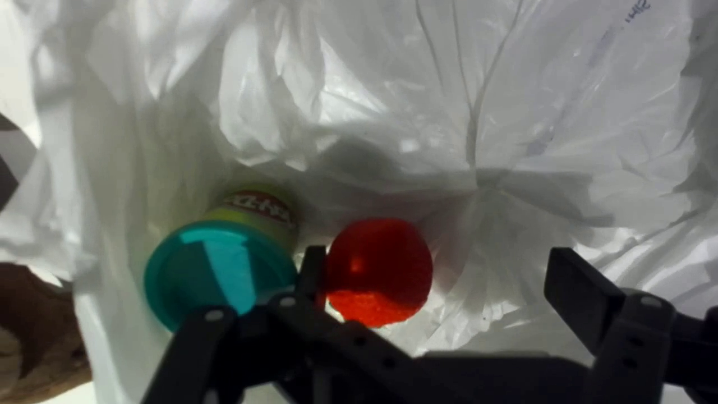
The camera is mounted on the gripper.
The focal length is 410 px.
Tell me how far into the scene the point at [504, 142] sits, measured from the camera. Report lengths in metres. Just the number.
0.161
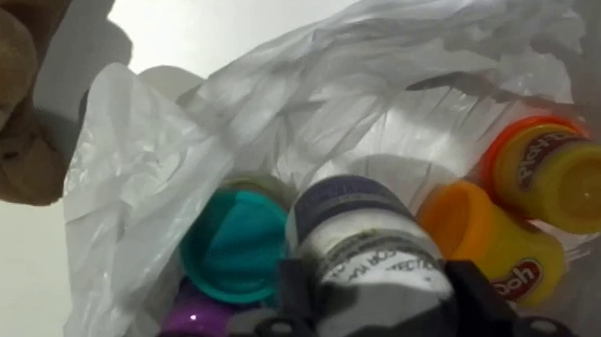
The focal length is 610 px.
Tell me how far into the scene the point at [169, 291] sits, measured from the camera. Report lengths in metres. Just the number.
0.279
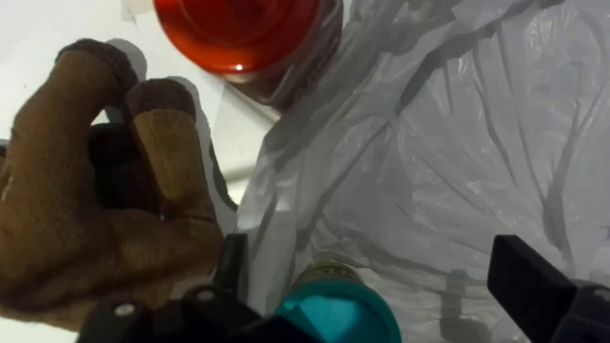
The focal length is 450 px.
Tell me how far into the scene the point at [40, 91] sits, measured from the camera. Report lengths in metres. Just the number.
0.173
